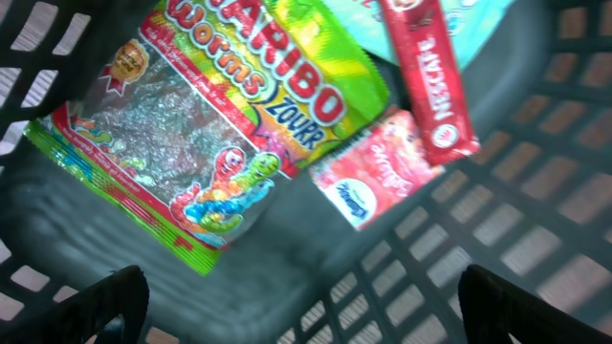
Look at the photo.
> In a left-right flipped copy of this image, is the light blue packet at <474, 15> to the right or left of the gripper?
Left.
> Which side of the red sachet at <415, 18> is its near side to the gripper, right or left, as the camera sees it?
Left.
